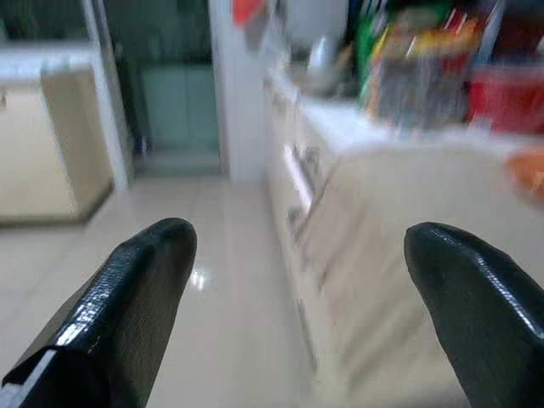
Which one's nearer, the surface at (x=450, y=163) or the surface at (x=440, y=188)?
The surface at (x=440, y=188).
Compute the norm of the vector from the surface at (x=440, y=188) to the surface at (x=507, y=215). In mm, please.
64mm.
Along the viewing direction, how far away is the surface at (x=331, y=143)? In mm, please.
512mm.
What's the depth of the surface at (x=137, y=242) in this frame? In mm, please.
77mm.
